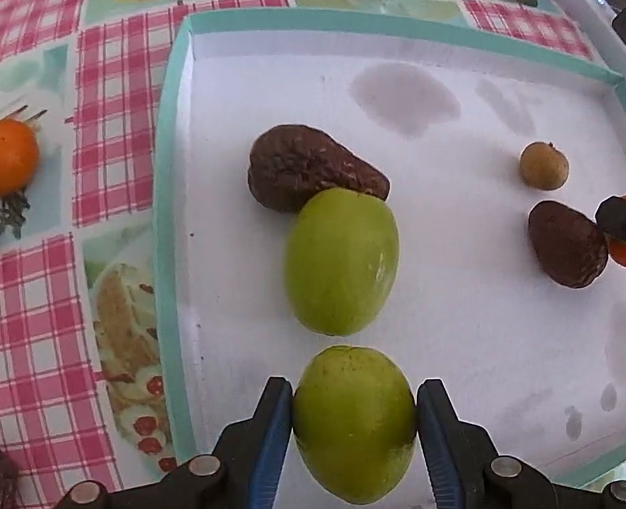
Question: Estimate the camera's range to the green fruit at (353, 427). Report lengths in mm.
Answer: It's roughly 99 mm from the lens.

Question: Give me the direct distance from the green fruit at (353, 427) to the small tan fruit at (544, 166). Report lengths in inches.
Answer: That's roughly 6.1 in.

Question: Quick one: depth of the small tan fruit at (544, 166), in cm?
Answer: Its depth is about 17.4 cm.

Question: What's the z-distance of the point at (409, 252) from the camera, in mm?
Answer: Depth: 168 mm.

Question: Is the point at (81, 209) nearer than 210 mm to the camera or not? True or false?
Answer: true

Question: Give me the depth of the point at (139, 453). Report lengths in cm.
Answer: 13.1 cm from the camera.

